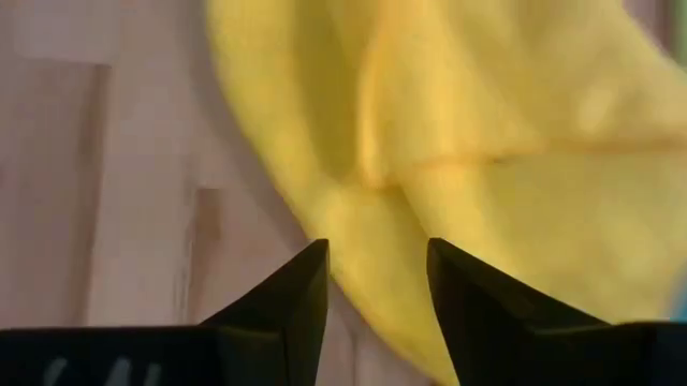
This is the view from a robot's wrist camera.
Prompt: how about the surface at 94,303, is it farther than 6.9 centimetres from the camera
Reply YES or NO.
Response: YES

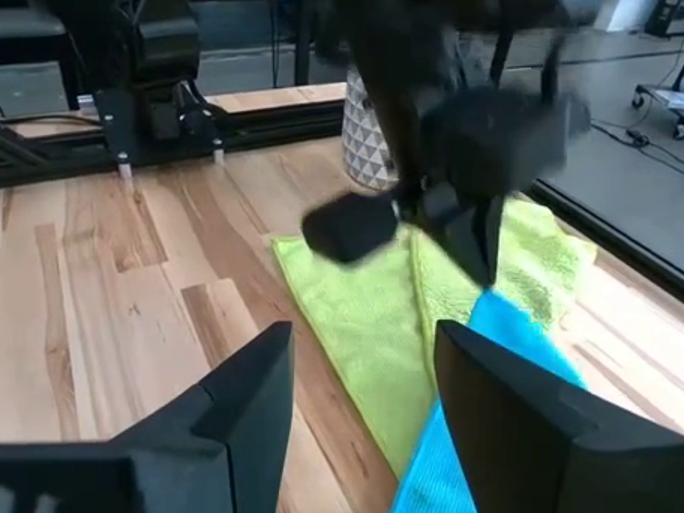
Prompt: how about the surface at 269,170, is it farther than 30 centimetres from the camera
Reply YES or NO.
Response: YES

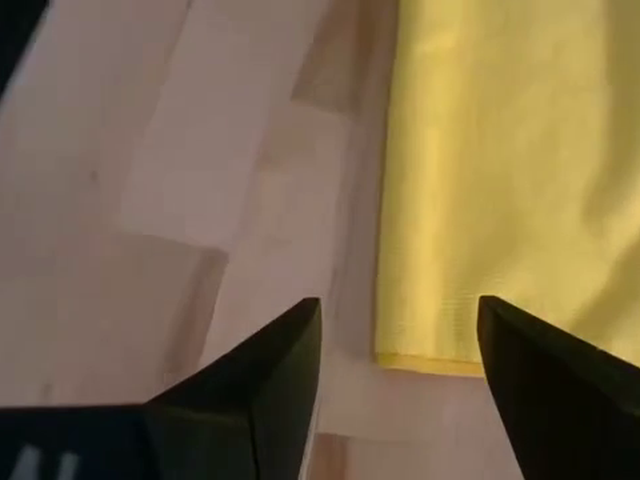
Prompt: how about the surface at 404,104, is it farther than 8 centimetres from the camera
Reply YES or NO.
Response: YES

